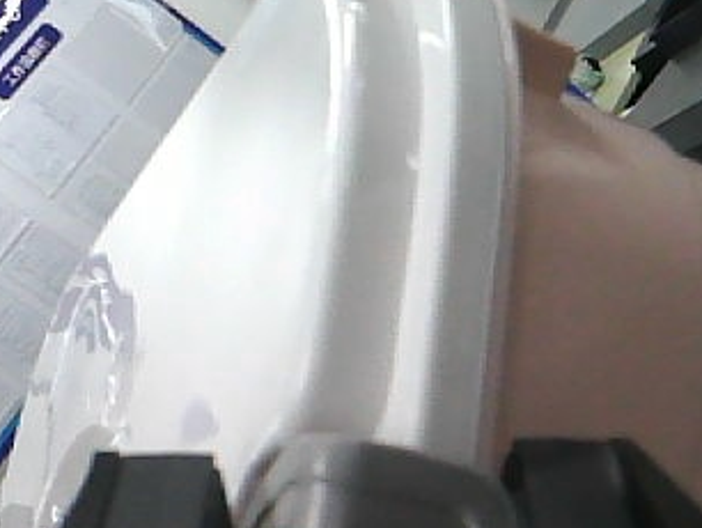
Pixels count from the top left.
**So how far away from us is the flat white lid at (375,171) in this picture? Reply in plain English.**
Depth: 13.8 centimeters.

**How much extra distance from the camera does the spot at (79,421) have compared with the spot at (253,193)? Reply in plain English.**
by 4.4 centimeters

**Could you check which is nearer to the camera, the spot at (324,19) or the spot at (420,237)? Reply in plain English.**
The spot at (420,237), by the look of it.

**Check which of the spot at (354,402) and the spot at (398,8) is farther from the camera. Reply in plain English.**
Probably the spot at (398,8).

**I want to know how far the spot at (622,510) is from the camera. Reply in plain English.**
Its depth is about 9.8 centimeters.

